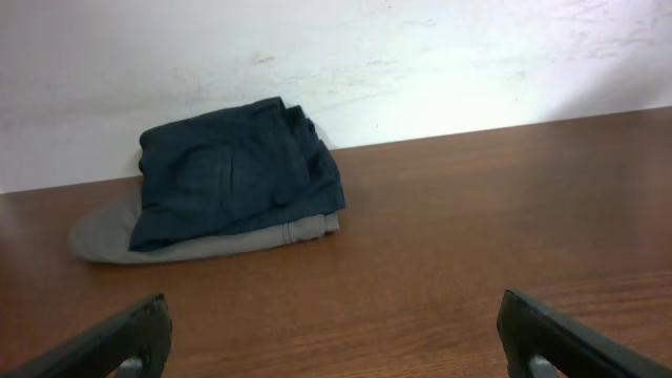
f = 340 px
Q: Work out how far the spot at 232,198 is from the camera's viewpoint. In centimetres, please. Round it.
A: Approx. 40cm.
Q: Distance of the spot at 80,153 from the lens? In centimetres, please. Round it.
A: Approx. 58cm.
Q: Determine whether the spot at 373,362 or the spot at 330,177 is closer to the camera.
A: The spot at 373,362.
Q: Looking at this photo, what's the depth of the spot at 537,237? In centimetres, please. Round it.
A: Approx. 37cm.
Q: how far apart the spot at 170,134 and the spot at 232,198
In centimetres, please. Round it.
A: Approx. 18cm.
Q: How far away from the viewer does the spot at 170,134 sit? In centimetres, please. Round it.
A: Approx. 50cm.
